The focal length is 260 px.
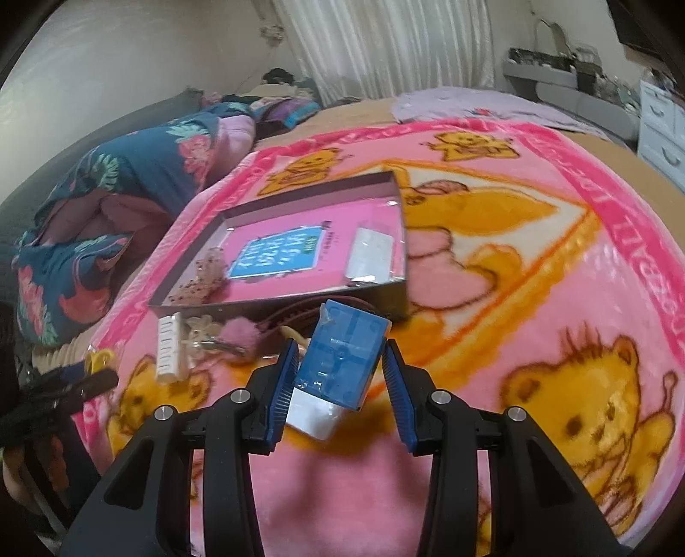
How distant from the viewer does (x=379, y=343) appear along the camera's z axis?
0.109 meters

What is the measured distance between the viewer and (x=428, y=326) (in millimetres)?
196

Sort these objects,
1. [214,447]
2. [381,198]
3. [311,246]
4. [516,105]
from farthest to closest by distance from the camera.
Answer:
[516,105], [381,198], [311,246], [214,447]

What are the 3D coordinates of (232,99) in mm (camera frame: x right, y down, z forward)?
(-878, -1485, 1637)

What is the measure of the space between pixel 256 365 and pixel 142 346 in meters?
0.200

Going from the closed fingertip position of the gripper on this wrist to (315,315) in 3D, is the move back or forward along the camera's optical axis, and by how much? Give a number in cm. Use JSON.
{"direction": "forward", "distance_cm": 6.9}

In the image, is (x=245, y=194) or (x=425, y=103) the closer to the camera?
(x=245, y=194)

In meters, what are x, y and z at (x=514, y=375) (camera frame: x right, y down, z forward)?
(0.118, 0.063, 0.141)

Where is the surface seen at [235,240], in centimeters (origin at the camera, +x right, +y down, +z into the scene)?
(-16.8, -6.6, 39.6)

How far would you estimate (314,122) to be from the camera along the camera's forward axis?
3.717 ft

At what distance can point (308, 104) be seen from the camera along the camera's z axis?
1.320m

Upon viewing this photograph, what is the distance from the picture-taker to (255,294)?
10.89 inches

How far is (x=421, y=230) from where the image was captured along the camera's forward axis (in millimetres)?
287

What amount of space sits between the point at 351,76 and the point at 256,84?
3.195 feet

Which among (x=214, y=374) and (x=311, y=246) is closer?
(x=214, y=374)

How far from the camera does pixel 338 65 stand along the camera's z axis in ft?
6.459

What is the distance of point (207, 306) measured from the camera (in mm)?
225

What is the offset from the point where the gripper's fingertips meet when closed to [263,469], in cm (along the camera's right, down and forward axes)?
(-5.2, 8.9, 0.8)

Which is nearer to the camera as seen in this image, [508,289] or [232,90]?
[508,289]

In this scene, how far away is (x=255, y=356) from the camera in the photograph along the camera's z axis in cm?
20.7

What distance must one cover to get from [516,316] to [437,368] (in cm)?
8.0

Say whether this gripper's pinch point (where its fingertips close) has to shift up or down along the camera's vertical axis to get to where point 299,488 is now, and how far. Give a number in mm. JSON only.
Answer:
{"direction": "down", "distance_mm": 92}

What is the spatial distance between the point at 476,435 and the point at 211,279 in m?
0.302

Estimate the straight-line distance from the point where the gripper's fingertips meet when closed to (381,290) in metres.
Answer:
0.071

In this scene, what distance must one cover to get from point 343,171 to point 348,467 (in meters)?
0.475

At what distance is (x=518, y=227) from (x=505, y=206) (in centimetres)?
4.8

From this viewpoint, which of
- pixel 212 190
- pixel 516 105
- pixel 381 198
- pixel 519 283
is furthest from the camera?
pixel 516 105
